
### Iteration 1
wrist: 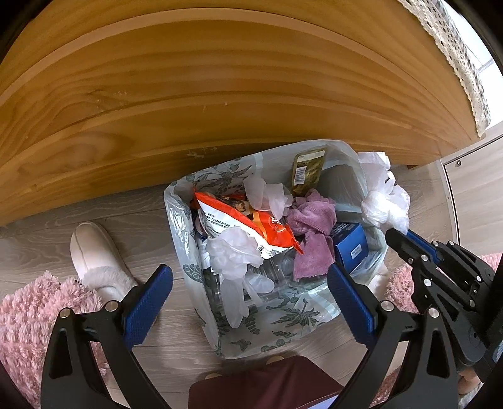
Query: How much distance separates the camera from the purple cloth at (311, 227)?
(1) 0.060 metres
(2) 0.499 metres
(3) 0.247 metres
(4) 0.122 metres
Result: 3
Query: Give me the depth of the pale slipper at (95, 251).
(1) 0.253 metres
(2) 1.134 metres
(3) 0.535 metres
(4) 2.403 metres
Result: 1
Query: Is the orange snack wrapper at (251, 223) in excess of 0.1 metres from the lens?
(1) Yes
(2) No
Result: 1

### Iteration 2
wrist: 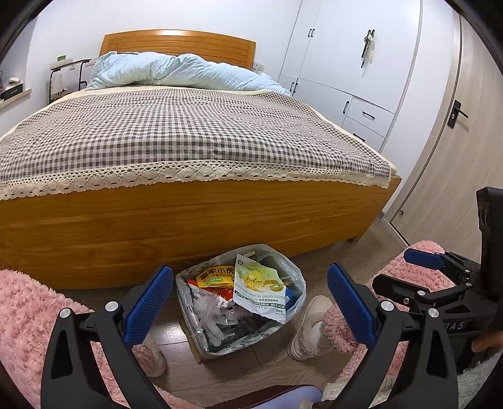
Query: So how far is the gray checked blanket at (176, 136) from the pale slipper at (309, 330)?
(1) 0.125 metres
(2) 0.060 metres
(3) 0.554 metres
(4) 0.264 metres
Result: 3
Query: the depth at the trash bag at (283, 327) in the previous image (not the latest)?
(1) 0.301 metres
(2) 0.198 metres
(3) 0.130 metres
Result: 2
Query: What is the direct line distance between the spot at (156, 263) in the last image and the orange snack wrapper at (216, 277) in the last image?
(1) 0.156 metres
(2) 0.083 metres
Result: 1
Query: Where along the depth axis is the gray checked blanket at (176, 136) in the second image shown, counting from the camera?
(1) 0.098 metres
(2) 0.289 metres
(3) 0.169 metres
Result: 2
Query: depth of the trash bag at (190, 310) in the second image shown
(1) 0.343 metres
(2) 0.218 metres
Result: 1
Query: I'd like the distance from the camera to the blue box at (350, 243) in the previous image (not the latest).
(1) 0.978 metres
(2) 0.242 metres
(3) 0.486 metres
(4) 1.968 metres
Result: 2
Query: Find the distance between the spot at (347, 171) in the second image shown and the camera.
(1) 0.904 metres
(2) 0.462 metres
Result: 2
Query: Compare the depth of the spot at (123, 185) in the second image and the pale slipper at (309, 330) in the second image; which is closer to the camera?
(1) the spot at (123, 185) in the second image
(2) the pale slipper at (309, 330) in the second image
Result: 1
